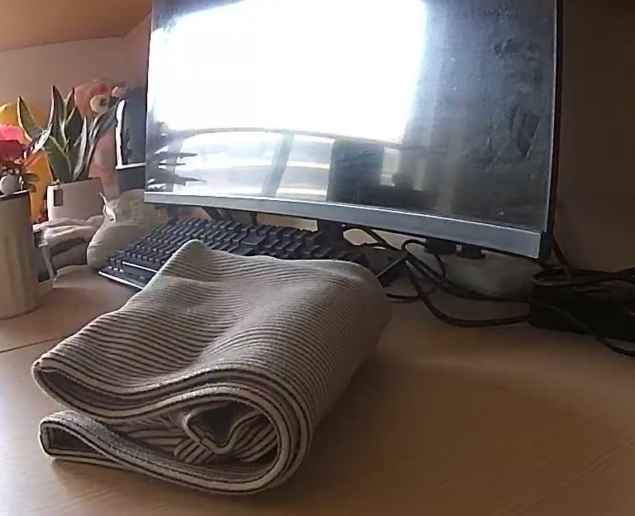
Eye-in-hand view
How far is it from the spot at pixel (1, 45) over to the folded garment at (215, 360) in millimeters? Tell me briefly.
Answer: Just about 1556 millimetres.
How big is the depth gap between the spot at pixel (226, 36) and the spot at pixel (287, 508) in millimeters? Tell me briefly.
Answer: About 401 millimetres.
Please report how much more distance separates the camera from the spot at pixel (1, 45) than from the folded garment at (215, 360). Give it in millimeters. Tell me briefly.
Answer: 1175 millimetres more distance.
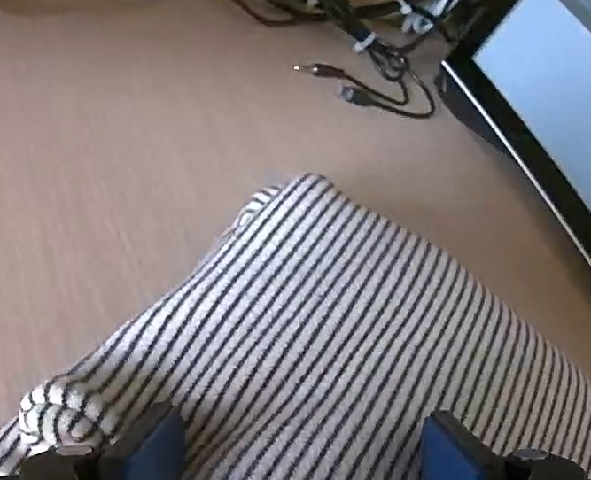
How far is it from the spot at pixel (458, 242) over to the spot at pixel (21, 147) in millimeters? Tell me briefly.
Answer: Just about 228 millimetres.
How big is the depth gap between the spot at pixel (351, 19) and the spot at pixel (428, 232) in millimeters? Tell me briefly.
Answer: About 86 millimetres.
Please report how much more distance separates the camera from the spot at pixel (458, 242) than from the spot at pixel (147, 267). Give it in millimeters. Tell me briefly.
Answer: 119 millimetres more distance.
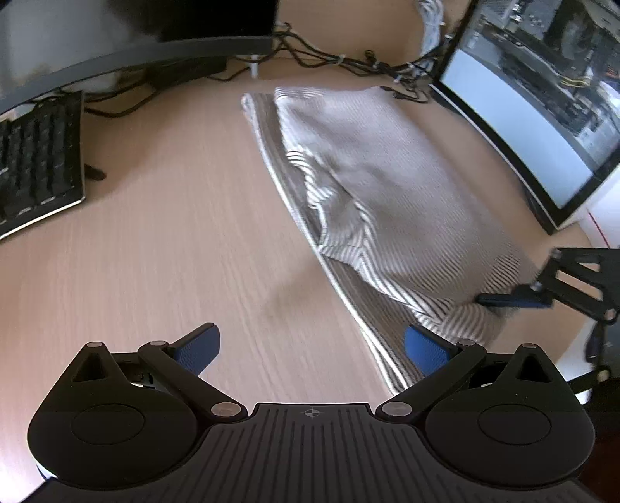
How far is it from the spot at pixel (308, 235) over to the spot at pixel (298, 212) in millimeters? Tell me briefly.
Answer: Just about 22 millimetres.
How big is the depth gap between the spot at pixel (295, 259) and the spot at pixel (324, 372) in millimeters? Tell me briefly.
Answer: About 36 millimetres.
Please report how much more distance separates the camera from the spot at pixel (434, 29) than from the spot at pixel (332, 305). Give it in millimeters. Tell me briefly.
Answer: 166 millimetres more distance.
